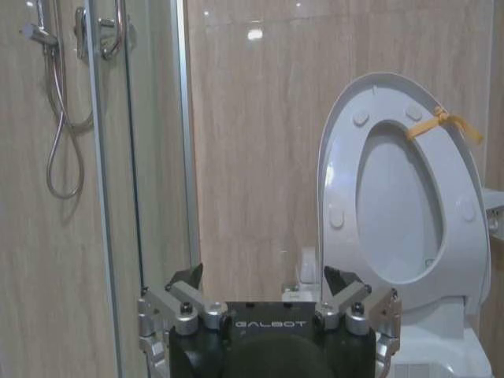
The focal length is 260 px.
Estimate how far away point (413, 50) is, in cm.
90.3
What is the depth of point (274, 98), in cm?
94.8
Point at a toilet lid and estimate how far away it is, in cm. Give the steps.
Location: (403, 220)
Endpoints: (318, 192), (480, 192)
Size in the image = 480 - 318 = 162 px
Actual size ≈ 37.0 cm
Distance = focal length * actual size / size in the image = 260 * 37.0 / 162 = 59.4 cm
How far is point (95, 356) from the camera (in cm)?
100.9
